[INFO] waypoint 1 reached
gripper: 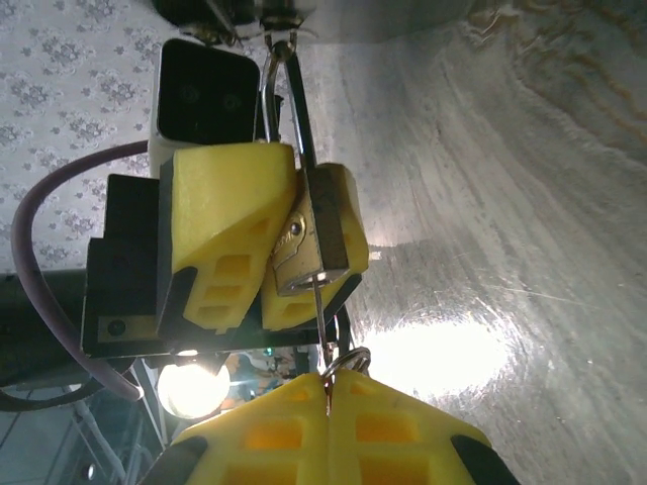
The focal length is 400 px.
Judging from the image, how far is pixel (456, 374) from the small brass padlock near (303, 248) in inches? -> Approx. 3.5 inches
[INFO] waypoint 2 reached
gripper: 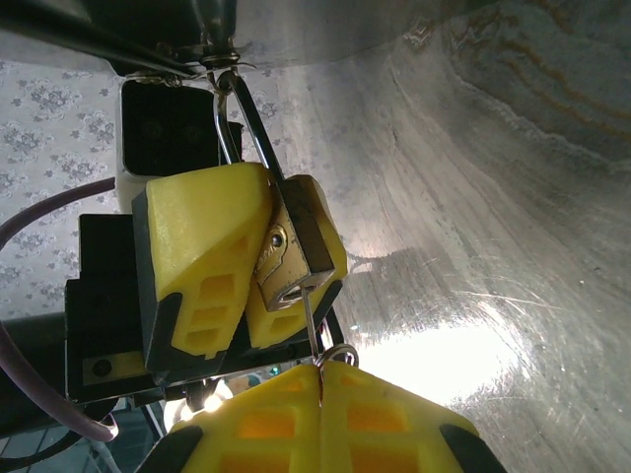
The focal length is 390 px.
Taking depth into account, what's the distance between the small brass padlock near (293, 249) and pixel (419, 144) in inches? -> Approx. 2.2 inches
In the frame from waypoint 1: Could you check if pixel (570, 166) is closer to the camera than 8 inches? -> Yes
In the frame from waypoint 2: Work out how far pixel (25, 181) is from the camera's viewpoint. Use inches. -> Approx. 25.2 inches
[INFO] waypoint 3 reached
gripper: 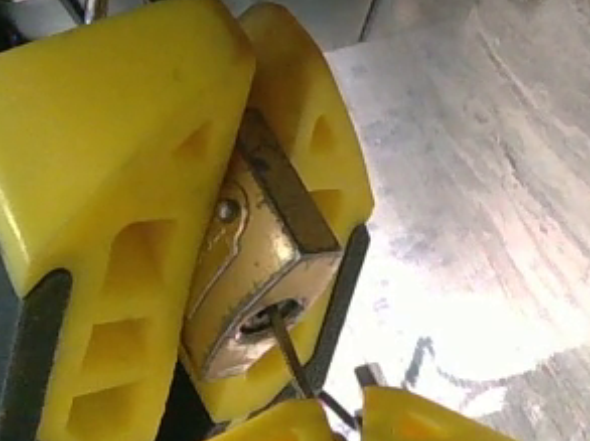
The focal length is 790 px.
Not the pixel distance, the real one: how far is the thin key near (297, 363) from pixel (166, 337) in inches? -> Approx. 0.8 inches
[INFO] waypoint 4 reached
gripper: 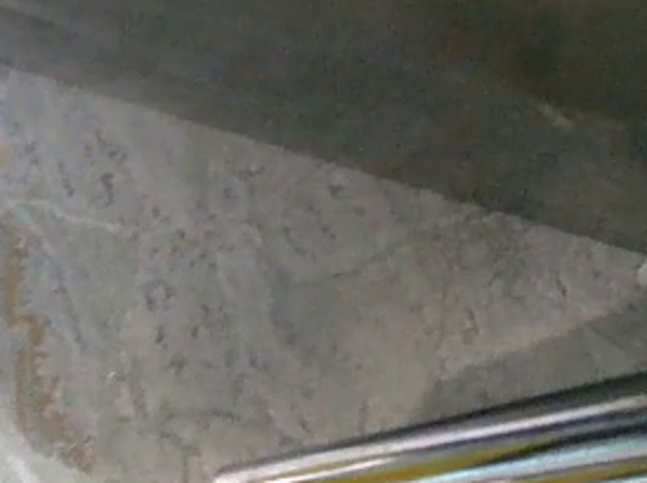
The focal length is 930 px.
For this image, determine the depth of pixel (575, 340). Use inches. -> Approx. 3.9 inches
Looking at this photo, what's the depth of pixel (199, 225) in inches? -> Approx. 4.6 inches
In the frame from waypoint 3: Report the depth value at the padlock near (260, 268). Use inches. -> Approx. 4.0 inches
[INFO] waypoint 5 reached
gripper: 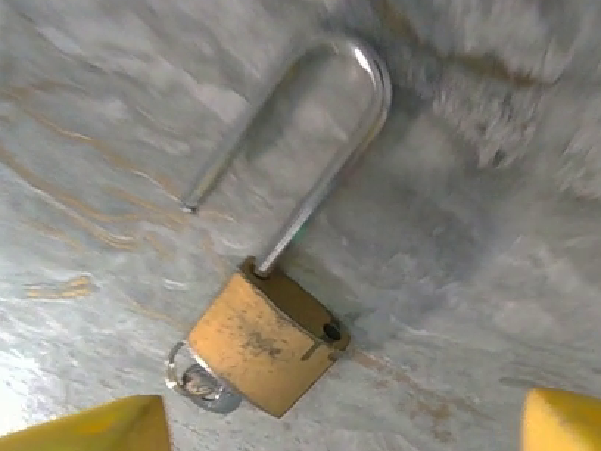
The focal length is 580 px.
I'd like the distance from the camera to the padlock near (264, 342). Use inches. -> Approx. 5.0 inches
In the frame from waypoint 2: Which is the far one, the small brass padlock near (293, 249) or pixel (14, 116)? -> Pixel (14, 116)
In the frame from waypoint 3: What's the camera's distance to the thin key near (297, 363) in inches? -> Approx. 4.7 inches
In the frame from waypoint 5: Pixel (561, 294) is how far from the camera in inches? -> Approx. 4.6 inches
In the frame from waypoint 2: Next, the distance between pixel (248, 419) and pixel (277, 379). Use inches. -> Approx. 0.5 inches
